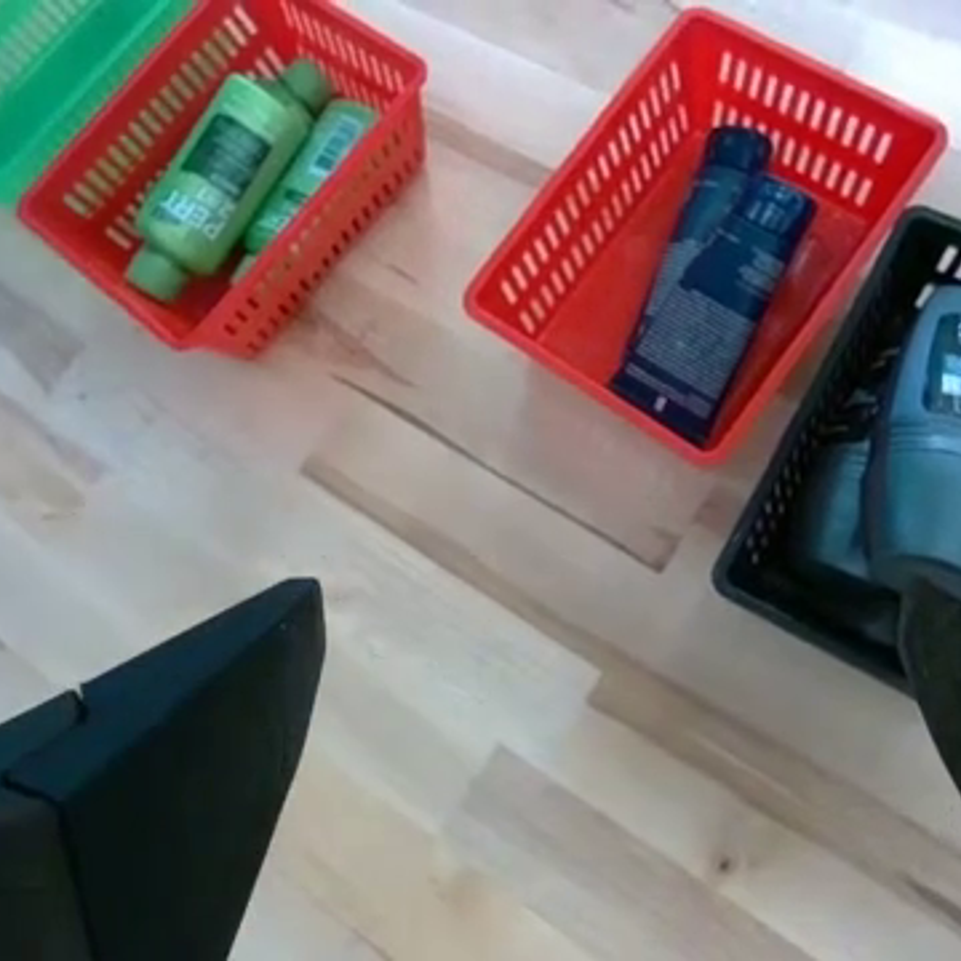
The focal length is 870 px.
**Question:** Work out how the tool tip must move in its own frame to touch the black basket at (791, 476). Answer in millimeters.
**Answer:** 74 mm to the right / 52 mm down / 190 mm forward

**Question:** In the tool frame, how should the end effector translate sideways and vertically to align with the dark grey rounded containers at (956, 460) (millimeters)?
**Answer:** 104 mm to the right / 26 mm down

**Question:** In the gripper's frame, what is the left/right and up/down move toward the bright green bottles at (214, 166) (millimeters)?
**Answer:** 152 mm to the left / 50 mm up

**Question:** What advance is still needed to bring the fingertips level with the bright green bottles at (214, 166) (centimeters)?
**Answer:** 28.7 cm

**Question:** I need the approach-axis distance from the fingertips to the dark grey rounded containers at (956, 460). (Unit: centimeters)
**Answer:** 13.4 cm

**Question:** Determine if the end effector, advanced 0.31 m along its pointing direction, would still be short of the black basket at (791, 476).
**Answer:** No

